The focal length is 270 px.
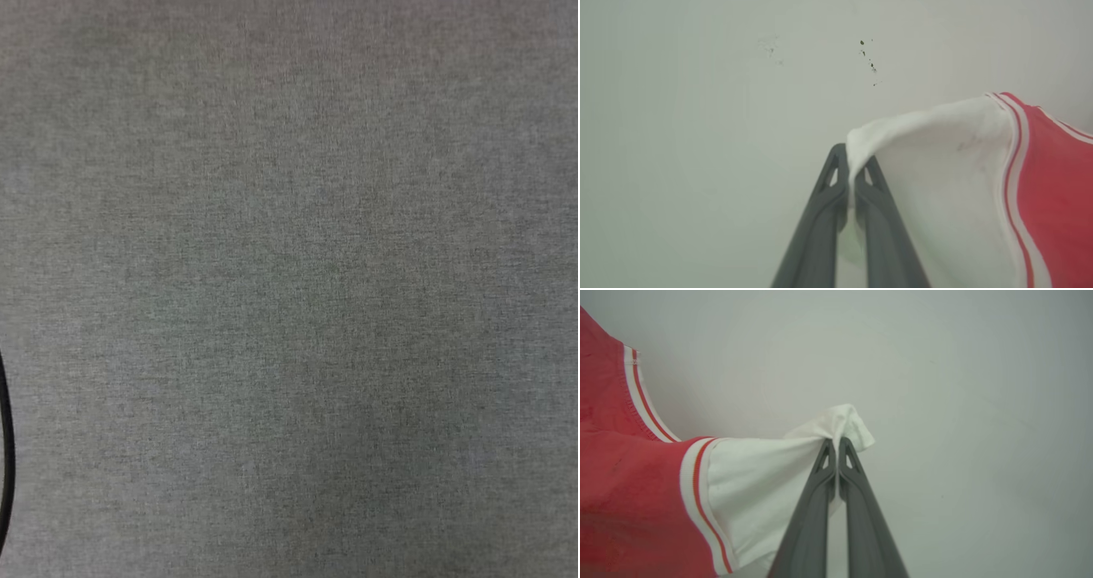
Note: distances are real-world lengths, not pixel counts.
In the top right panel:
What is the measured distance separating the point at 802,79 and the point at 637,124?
0.666 feet

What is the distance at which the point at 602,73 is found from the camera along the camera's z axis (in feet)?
1.049

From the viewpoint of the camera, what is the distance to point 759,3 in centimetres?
32.7

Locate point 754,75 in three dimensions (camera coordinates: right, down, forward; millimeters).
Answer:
(-102, -87, 342)

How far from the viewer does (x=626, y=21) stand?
0.317 metres

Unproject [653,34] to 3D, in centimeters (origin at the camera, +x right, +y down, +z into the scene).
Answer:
(-21.5, -13.0, 32.1)

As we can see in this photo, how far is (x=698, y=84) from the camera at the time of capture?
1.090ft

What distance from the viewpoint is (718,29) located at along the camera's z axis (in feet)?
1.069

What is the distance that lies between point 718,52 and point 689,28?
4.3 centimetres

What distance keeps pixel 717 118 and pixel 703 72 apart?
0.059 m

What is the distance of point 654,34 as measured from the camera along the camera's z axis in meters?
0.321

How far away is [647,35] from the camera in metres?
0.320

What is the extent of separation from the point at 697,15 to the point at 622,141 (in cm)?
17.6

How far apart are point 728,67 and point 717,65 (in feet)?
0.044

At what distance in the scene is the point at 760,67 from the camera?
0.341 meters

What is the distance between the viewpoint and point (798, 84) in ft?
1.168

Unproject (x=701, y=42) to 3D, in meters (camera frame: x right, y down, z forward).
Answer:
(-0.162, -0.123, 0.326)
